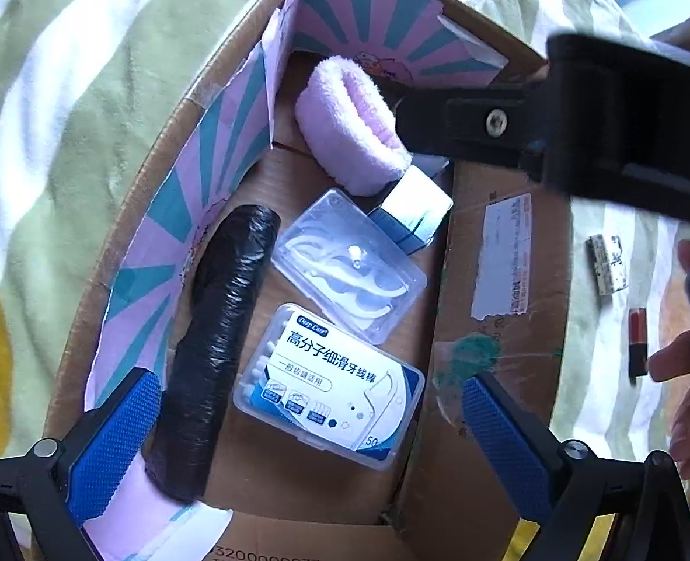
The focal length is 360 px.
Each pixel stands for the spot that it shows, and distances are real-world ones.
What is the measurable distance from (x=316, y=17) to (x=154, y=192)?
16.9 centimetres

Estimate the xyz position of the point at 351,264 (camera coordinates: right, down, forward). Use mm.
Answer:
(3, -9, 197)

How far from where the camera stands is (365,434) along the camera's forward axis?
0.528 ft

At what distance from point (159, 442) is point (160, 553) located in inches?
2.27

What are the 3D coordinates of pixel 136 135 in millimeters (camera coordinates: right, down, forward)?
(-122, -87, 176)

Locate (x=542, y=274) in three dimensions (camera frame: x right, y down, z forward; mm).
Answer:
(90, -3, 146)

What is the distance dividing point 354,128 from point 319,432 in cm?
14.7

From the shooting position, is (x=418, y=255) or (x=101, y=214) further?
(x=418, y=255)

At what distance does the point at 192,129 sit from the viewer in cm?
10.3

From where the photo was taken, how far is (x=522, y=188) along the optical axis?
17.1 cm

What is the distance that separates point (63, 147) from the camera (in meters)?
0.161

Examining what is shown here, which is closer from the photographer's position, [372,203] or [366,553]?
[366,553]

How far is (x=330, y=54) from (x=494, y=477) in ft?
0.863

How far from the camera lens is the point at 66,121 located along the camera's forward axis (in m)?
0.160

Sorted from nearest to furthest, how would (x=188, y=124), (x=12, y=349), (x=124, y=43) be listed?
1. (x=188, y=124)
2. (x=12, y=349)
3. (x=124, y=43)

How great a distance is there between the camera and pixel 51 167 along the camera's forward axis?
0.523 feet

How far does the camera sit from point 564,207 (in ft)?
0.473

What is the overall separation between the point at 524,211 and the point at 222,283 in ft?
0.502

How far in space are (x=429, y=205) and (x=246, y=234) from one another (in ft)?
0.321

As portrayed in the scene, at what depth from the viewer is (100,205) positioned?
0.555ft

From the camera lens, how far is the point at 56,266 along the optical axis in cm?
15.7

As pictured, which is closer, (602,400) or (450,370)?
(450,370)

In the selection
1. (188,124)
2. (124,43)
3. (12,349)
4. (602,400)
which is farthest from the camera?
(602,400)
